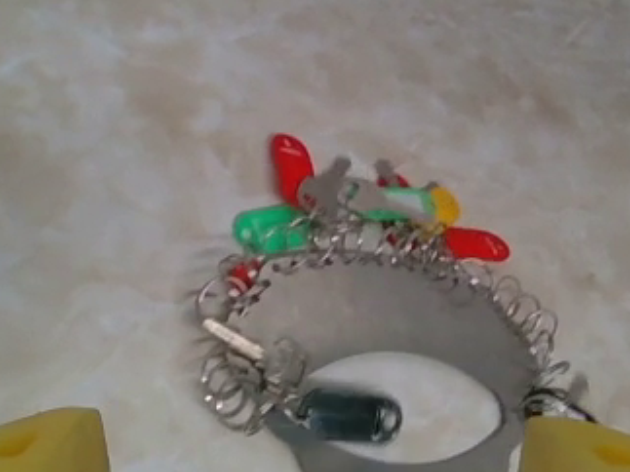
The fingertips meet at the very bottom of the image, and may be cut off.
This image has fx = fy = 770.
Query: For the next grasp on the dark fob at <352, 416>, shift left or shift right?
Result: right
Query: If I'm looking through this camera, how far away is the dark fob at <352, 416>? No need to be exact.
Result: ~34 cm
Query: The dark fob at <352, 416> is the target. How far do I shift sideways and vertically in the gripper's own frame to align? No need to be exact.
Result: right by 2 cm and down by 18 cm
